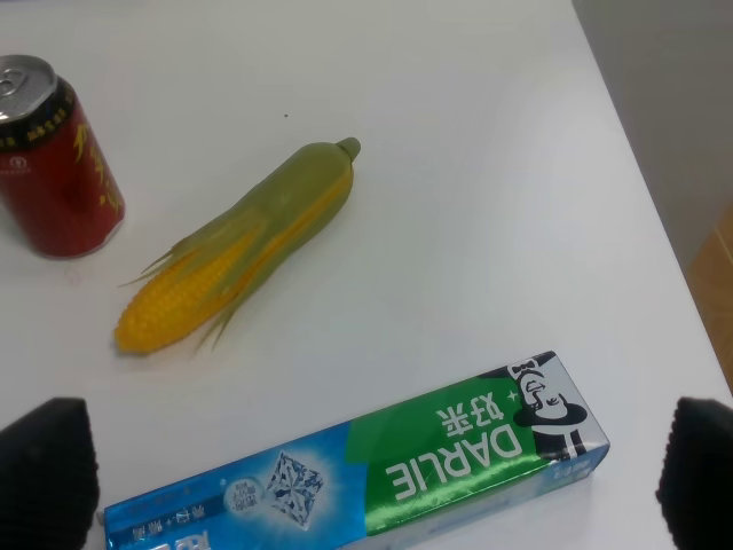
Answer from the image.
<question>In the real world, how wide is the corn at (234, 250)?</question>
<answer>1.9 in</answer>
